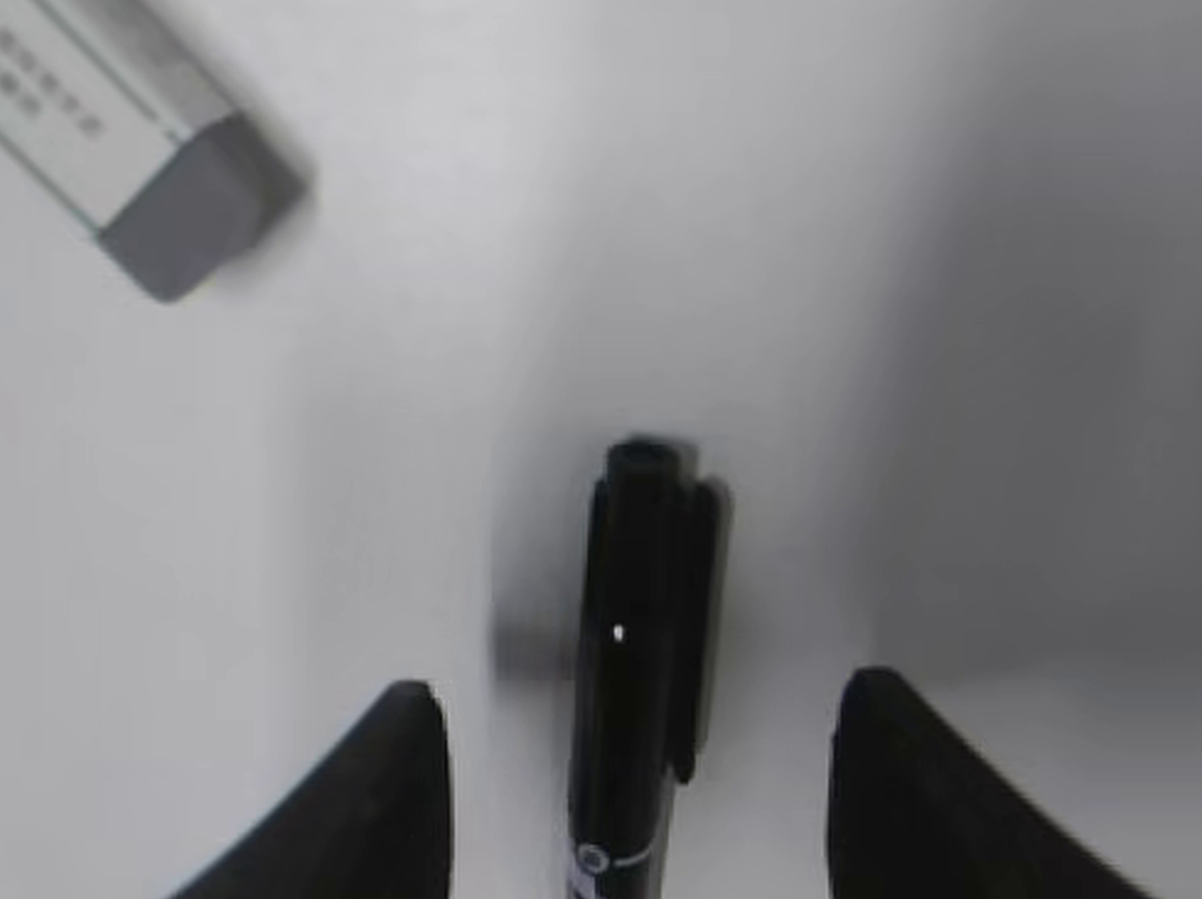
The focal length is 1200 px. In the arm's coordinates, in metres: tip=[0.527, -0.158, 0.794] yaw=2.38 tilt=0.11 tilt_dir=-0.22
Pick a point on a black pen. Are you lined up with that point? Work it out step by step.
Black pen: at (628, 809)
Going straight down, the gripper lands at: (647, 719)
Error right in the image: about -0.002 m
Error up in the image: about -0.012 m
Image right, in the arm's axes = (cos(yaw), sin(yaw)) = (cos(2.38), sin(2.38)) = (-0.724, 0.690)
Image up, in the arm's axes = (-sin(yaw), cos(yaw)) = (-0.690, -0.724)
Move = error right * image right + error up * image up = -0.002 * (-0.724, 0.690) + (-0.012) * (-0.690, -0.724) = (0.010, 0.007) m
Goal = tip + move = (0.527, -0.158) + (0.010, 0.007) = (0.537, -0.151) m
Distance to move = sqrt(0.010^2 + 0.007^2) = 0.012 m
Lined up (within 0.02 m)? 0.012 < 0.02, so yes
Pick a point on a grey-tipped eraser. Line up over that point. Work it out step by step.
Grey-tipped eraser: at (97, 121)
Going straight down, the gripper lands at: (647, 719)
Error right in the image: about -0.047 m
Error up in the image: about 0.061 m
Image right, in the arm's axes = (cos(yaw), sin(yaw)) = (cos(2.38), sin(2.38)) = (-0.724, 0.690)
Image up, in the arm's axes = (-sin(yaw), cos(yaw)) = (-0.690, -0.724)
Move = error right * image right + error up * image up = -0.047 * (-0.724, 0.690) + 0.061 * (-0.690, -0.724) = (-0.008, -0.077) m
Goal = tip + move = (0.527, -0.158) + (-0.008, -0.077) = (0.519, -0.235) m
Distance to move = sqrt((-0.008)^2 + (-0.077)^2) = 0.077 m
Lined up already (within 0.02 m)? 0.077 >= 0.02, so no
